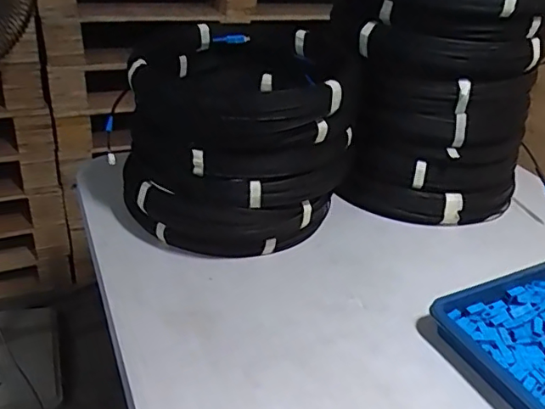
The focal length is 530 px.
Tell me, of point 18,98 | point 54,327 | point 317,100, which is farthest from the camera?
point 54,327

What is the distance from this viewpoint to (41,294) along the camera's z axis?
156.1 cm

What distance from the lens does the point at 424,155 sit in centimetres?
72.3

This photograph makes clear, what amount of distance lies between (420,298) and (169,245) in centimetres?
31.3

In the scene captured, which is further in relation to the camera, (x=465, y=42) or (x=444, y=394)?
(x=465, y=42)

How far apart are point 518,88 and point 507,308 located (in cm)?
29.0

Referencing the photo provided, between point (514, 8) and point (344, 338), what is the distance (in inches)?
16.64

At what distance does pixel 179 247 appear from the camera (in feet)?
2.170

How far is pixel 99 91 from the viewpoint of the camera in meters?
1.341

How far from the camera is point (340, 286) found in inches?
25.10

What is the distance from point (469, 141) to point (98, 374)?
1.133 meters

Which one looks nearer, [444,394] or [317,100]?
[444,394]

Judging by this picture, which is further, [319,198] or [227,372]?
[319,198]

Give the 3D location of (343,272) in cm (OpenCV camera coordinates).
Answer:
(8.7, 8.4, 65.4)

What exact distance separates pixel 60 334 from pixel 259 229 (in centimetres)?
119.0

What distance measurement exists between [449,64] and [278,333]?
0.376 metres

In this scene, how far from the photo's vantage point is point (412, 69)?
626 mm

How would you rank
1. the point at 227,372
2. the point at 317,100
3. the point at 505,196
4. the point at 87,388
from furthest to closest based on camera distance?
the point at 87,388, the point at 505,196, the point at 317,100, the point at 227,372

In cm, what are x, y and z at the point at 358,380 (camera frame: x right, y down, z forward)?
(8.5, 17.4, 52.7)

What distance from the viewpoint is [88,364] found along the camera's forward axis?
5.321 feet

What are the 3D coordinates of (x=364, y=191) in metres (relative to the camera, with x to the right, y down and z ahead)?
(0.130, -0.019, 0.753)

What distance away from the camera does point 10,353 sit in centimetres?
127.8

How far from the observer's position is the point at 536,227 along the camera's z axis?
2.561ft
